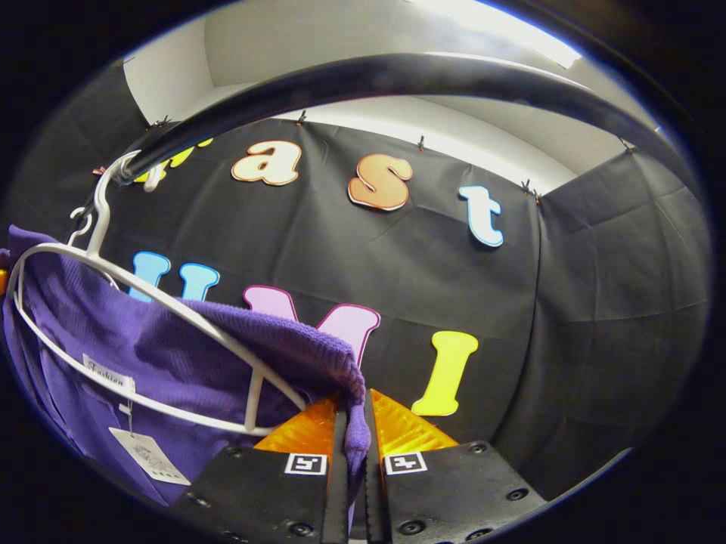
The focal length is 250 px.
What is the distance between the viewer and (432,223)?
0.719 m

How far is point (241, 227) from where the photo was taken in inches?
23.35

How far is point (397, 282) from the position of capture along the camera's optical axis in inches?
25.14

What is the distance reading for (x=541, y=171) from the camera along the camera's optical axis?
1.435m

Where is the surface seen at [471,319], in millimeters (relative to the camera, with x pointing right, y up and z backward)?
(323, -157, -658)

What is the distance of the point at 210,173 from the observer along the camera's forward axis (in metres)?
0.619

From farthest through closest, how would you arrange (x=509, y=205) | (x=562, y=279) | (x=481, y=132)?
(x=481, y=132) > (x=509, y=205) > (x=562, y=279)

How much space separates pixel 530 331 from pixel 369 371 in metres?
0.618

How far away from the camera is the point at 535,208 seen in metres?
0.917

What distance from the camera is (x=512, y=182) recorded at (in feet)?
3.059

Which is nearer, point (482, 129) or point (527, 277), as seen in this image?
point (527, 277)

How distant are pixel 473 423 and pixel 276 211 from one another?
935 mm

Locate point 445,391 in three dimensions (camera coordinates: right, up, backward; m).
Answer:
(0.232, -0.372, -0.573)

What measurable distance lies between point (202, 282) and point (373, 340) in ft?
1.549

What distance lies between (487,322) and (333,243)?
20.91 inches

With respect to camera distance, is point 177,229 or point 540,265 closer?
point 177,229

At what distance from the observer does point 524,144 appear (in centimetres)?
154.5
